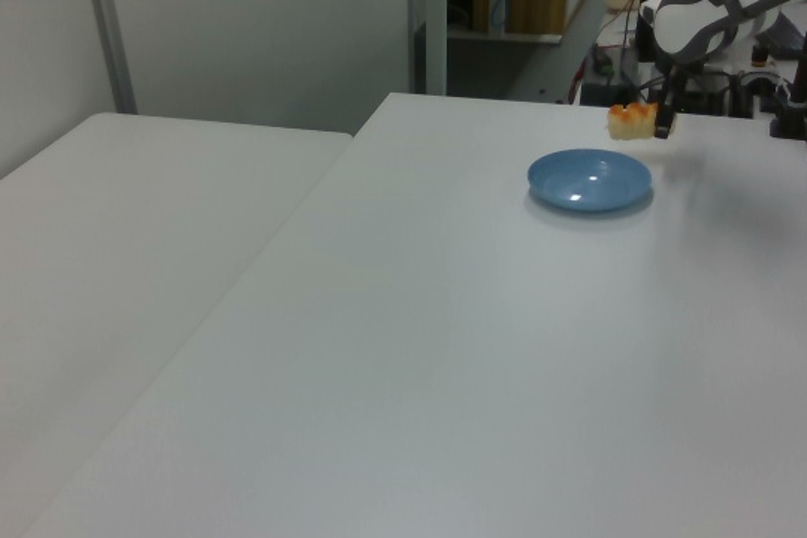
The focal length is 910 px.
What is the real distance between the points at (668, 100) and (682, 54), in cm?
19.4
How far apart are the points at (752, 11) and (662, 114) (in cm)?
33.1
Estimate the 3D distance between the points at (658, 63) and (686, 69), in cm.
4.7
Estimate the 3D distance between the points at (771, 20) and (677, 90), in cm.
19.9
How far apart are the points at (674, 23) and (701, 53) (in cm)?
5.8
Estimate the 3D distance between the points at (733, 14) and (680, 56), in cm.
10.9
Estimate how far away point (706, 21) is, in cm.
121.5
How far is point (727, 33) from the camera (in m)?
1.257
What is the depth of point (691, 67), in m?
1.433
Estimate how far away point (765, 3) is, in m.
1.134
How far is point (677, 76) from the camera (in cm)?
144.7
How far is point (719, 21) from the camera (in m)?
1.198
